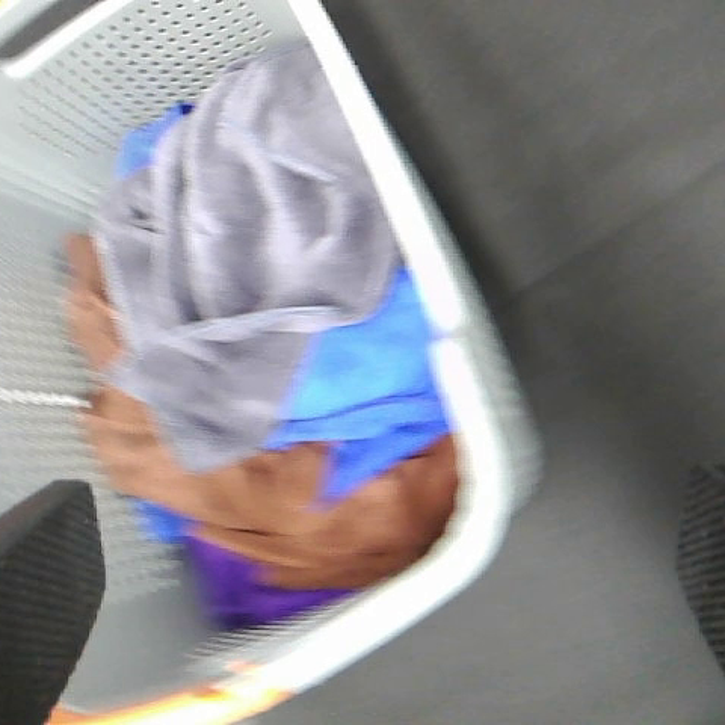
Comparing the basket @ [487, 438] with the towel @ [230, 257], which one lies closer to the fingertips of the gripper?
The basket
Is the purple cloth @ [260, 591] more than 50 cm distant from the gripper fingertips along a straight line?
No
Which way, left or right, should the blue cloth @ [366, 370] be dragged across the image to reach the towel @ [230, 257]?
Left
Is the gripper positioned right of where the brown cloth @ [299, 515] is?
Yes
